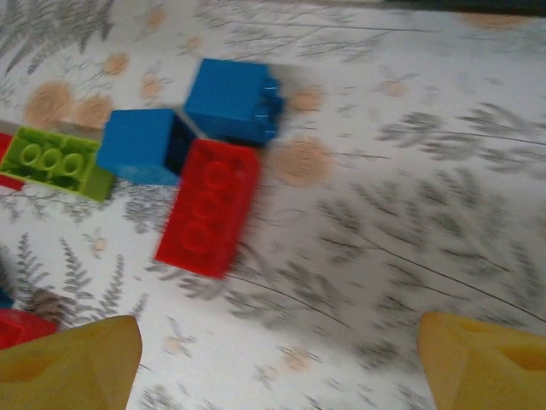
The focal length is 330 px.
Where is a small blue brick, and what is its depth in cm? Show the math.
Position in the image: (235, 104)
Edge pixels: (190, 92), (282, 110)
Size in the image = √((282 − 190)² + (110 − 92)²) = 94 px
Physical size ≈ 4.9 cm
Distance from the camera = focal length × physical size / size in the image = 330 × 4.9 / 94 = 17.2 cm
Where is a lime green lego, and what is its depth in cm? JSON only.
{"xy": [54, 160], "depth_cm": 19.7}
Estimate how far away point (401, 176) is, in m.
0.167
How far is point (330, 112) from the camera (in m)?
0.184
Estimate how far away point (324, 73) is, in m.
0.192
